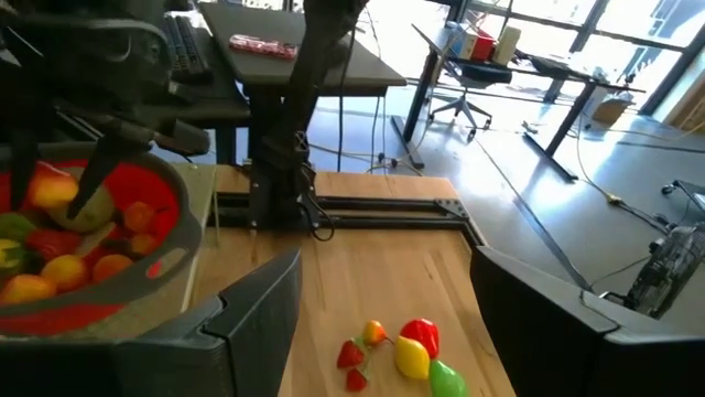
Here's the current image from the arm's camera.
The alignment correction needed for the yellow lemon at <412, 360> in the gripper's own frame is 2 inches right and 12 inches down.
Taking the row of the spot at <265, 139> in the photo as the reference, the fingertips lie below it.
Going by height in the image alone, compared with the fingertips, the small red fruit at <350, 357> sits lower.
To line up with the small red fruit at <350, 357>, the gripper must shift left.
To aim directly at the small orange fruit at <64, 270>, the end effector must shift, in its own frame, down.
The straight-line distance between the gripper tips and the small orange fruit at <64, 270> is 12 inches.
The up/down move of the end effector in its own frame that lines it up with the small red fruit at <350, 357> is 12 inches down.
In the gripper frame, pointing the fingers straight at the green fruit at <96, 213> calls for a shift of 10 inches left and 3 inches down.
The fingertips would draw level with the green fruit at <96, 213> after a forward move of 8 inches.
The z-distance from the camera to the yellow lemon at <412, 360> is 18 inches.
